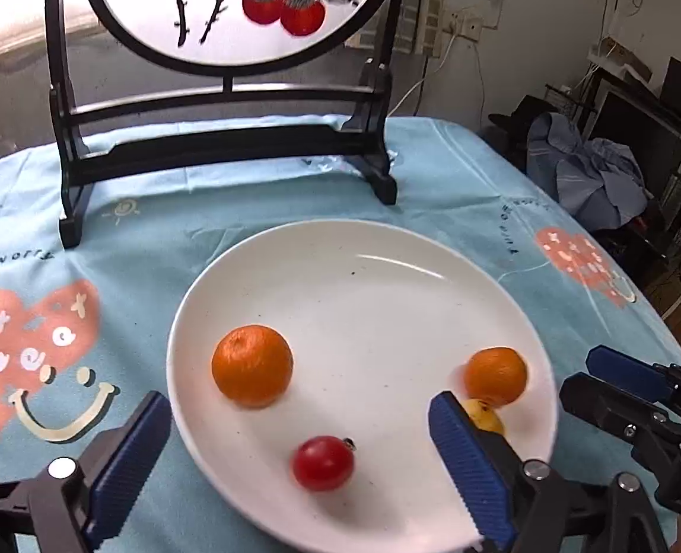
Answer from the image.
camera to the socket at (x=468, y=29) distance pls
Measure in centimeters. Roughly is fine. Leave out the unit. 96
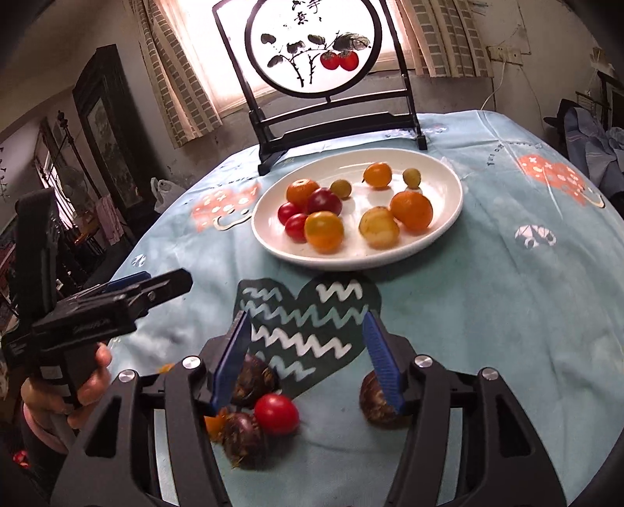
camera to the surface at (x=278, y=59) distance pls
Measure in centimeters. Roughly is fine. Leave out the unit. 39
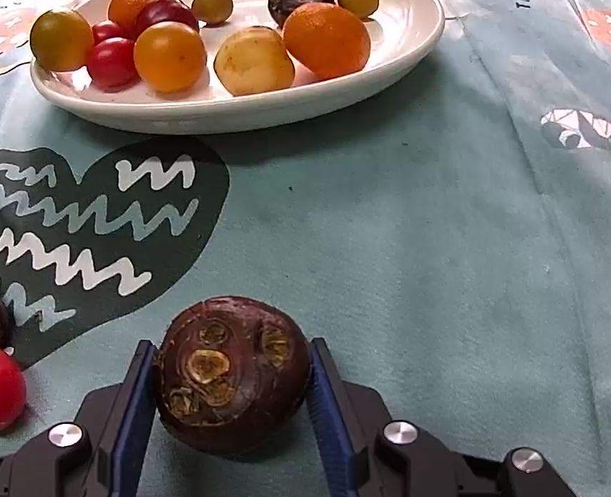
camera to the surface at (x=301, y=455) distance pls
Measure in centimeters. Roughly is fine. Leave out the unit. 11
